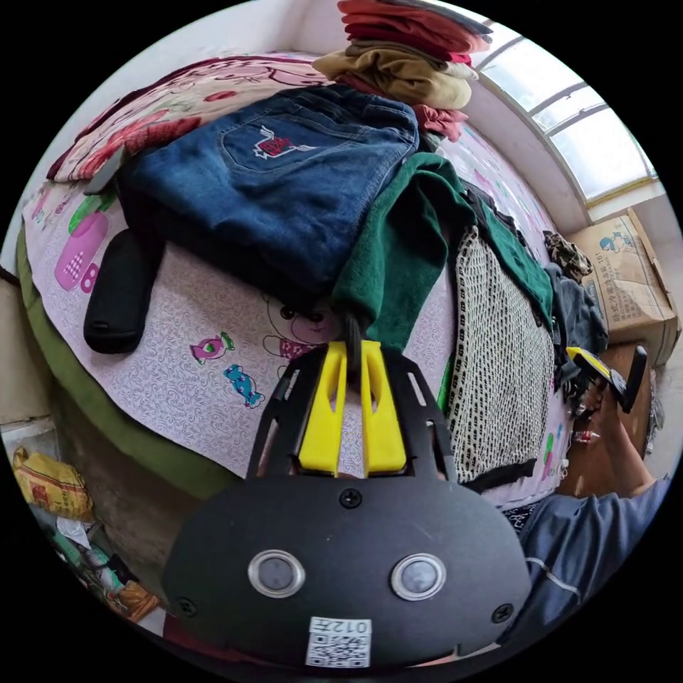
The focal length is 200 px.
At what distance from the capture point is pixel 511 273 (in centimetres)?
33.8

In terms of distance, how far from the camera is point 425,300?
0.851ft

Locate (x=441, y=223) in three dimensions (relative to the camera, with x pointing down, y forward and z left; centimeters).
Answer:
(-21.0, 27.7, -16.3)

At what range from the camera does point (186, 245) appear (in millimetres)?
157

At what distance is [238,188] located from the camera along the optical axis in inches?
5.49

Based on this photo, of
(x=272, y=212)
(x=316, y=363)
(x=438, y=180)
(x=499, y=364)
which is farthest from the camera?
(x=499, y=364)

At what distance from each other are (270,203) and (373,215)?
9.0cm

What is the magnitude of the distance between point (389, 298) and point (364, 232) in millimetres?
93

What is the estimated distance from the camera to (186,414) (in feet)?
0.508

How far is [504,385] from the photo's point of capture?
11.20 inches

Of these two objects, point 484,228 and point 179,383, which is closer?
point 179,383

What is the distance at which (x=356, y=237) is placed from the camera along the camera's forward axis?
0.154 meters

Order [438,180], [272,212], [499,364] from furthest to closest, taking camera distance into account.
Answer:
[499,364], [438,180], [272,212]

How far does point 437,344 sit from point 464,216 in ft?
0.722

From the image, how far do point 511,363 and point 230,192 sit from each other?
1.558 ft

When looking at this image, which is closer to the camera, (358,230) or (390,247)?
(358,230)

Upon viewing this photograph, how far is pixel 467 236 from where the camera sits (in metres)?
0.267

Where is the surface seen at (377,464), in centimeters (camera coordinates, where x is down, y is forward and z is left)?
(4.0, 6.2, -1.1)

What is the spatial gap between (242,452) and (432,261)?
0.326 meters

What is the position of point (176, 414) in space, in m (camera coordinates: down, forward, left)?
(0.066, 0.151, 0.168)

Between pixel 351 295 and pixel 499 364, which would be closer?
pixel 351 295

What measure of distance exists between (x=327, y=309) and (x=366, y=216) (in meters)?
0.096

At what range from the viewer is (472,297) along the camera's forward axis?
265mm
